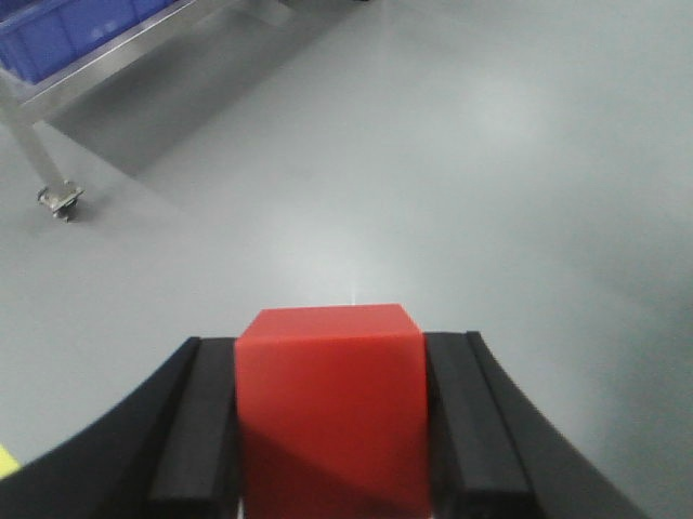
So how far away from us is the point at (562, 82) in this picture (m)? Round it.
Approx. 1.8 m
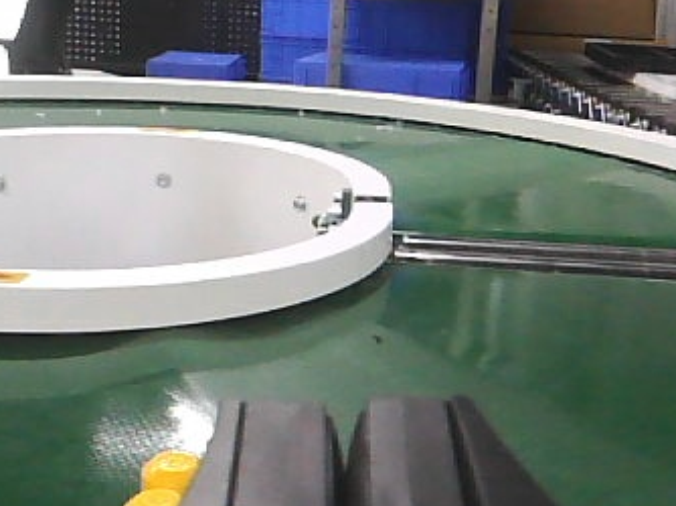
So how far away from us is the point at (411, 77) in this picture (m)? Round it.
Approx. 2.6 m
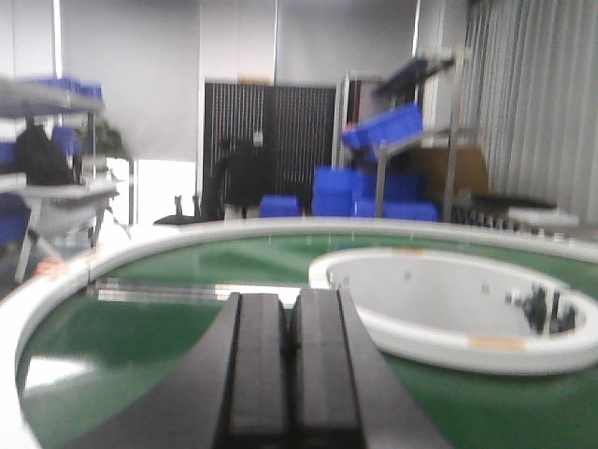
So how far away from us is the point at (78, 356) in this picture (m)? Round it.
Approx. 0.7 m
